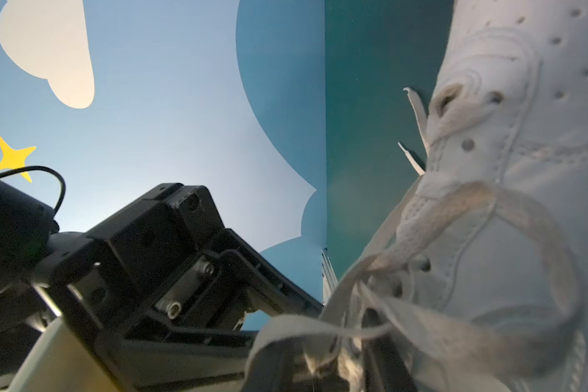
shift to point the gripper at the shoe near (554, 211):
Right 63 mm and up 43 mm
